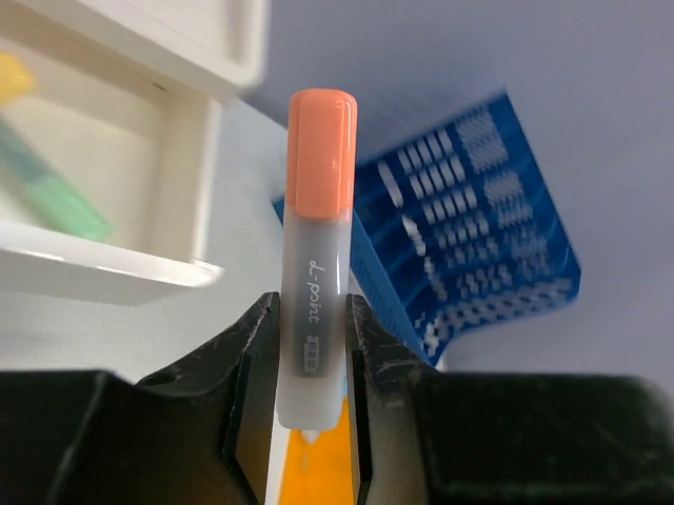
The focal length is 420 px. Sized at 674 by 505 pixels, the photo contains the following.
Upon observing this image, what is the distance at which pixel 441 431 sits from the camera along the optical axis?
34mm

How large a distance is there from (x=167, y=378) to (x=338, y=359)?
0.230 feet

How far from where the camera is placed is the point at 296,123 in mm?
133

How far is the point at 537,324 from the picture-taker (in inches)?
32.78

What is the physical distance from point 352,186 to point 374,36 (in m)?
0.49

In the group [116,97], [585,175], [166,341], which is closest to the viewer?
[116,97]

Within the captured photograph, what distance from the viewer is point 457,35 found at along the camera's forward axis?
54.3 centimetres

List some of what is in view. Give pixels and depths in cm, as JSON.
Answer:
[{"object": "orange cap", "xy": [319, 210], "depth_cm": 13.2}, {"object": "blue slotted file rack", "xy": [474, 231], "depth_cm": 68.3}]

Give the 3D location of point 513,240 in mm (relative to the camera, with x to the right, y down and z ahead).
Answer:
(300, -26, 671)

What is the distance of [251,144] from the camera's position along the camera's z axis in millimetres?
640

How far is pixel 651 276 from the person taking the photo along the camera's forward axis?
736mm

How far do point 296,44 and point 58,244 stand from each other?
1.560ft

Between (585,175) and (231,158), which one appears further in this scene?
(585,175)

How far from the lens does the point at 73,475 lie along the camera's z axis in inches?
1.35

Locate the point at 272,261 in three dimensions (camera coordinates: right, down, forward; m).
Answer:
(-0.083, 0.007, 0.606)

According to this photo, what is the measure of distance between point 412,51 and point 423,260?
0.34 meters

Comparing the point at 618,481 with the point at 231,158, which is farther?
the point at 231,158

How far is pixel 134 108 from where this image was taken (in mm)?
282
